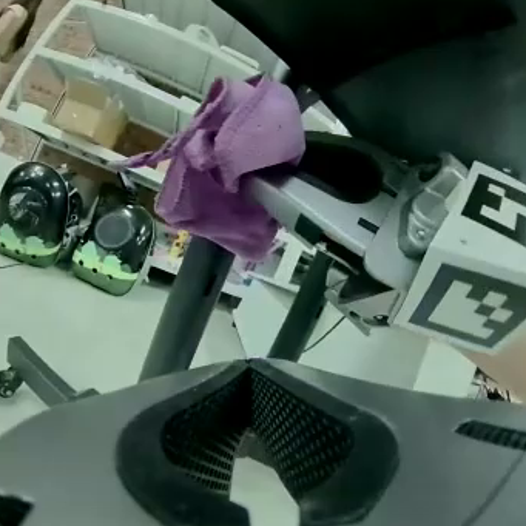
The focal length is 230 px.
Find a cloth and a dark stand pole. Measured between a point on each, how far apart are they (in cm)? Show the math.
Cloth: at (247, 127), depth ≈ 10.9 cm
Dark stand pole: at (199, 279), depth ≈ 22.0 cm
Difference across the image ≈ 10.0 cm
Depth difference = 22.0 - 10.9 = 11.1 cm
Total distance = √(difference across the image² + depth difference²) = √(10.0² + 11.1²) = 14.9 cm
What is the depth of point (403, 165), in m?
0.145
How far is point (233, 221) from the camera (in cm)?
17.0
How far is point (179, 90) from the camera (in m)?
1.630
